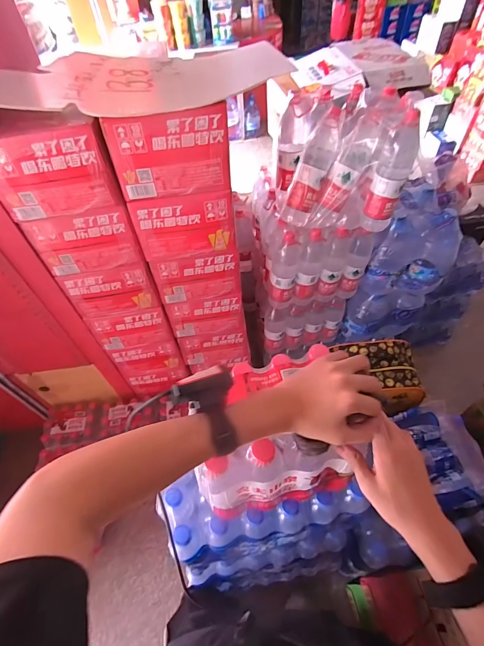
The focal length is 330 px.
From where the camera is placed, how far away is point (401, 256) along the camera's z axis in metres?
1.183

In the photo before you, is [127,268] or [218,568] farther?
[127,268]

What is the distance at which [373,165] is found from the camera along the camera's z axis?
0.908 m

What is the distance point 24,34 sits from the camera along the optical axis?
999mm

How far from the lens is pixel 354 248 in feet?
3.606

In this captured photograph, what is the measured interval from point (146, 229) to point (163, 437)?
68.0cm

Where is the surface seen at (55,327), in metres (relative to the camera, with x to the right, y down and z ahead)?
(-0.623, 0.017, 1.098)

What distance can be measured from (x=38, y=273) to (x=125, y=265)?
24.0 cm

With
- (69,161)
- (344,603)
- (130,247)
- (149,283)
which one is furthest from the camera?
(344,603)

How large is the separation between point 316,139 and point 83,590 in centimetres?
103.3

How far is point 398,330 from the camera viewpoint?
4.860 ft

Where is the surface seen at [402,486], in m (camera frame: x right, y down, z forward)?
(0.184, 0.188, 0.378)

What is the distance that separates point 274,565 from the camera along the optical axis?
0.740 metres

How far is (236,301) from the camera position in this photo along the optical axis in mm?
1142

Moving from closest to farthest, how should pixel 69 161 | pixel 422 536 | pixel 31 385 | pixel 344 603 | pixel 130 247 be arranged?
pixel 422 536 < pixel 69 161 < pixel 130 247 < pixel 344 603 < pixel 31 385

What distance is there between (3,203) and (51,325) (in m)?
0.432

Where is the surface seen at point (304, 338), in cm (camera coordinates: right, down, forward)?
(26.9, 6.9, 142.4)

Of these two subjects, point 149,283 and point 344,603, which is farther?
point 344,603

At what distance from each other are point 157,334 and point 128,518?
0.762 meters

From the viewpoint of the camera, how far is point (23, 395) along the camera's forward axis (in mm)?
1358

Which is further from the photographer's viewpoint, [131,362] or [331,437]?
[131,362]

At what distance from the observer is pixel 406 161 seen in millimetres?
868

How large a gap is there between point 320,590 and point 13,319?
140.6 cm
